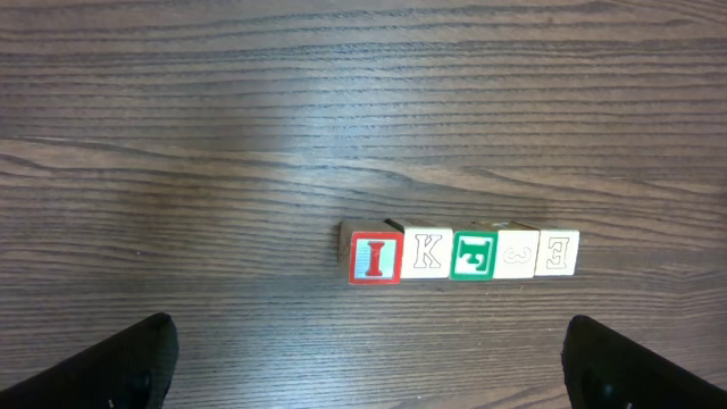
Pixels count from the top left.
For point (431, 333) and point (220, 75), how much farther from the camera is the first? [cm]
Approximately 5.5 centimetres.
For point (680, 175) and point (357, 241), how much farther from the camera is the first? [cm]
Approximately 9.1 centimetres.
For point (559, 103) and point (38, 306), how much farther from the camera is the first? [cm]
Approximately 6.2 centimetres.
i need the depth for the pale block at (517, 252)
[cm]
Its depth is about 22.6 centimetres.
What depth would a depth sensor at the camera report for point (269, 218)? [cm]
Around 21.5 centimetres.
